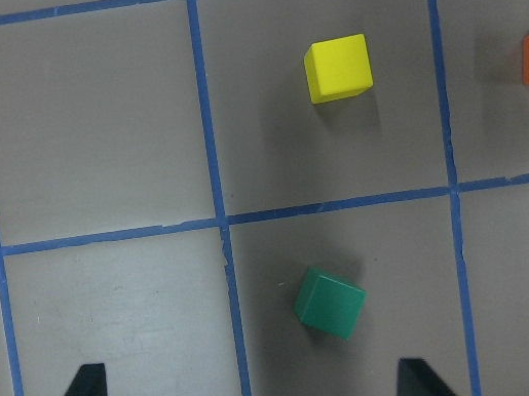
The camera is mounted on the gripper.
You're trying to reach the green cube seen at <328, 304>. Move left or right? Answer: Right.
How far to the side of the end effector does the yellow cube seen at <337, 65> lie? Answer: Right 101 millimetres.
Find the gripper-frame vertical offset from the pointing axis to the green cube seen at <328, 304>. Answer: Down 71 millimetres.
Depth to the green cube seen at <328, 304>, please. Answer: Roughly 446 millimetres.
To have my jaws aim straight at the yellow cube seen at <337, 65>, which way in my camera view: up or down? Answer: Up.
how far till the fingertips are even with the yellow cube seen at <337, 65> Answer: Roughly 297 millimetres.
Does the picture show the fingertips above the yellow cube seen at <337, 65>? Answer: No.
